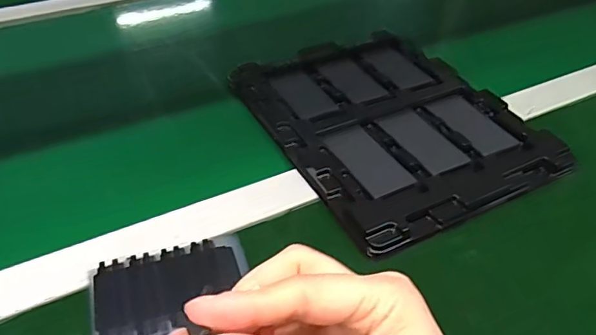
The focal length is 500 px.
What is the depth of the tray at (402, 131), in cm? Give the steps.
Edges: (230, 74), (573, 166)
Physical size ≈ 35.0 cm
Size in pixels = √((573 - 230)² + (166 - 74)²) = 355 px
Distance from the camera = focal length · physical size / size in pixels = 500 · 35.0 / 355 = 49.3 cm
